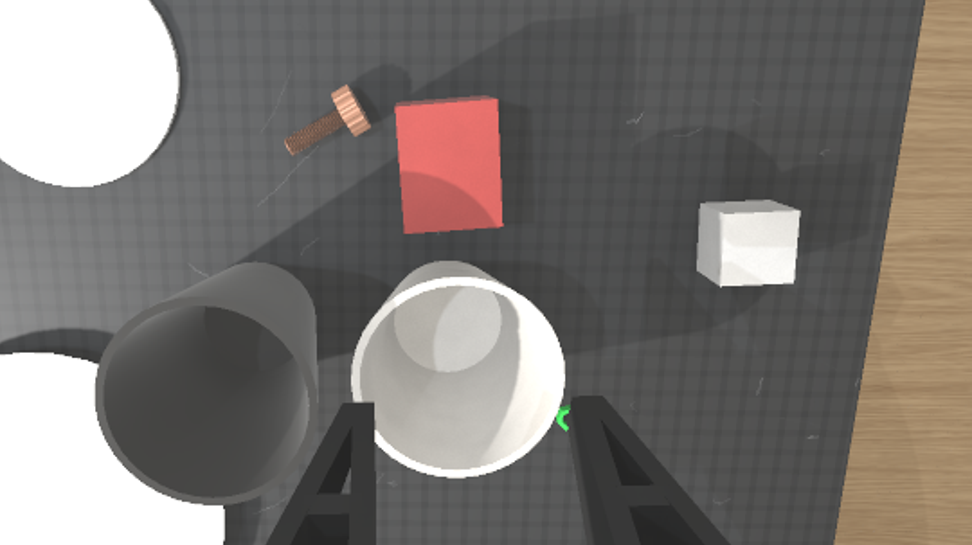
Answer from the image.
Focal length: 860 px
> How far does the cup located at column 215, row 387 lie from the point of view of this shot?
About 355 millimetres
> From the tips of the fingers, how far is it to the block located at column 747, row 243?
About 265 millimetres
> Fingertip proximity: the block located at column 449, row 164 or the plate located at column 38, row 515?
The block
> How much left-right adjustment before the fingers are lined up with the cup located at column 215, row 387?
Left 81 millimetres
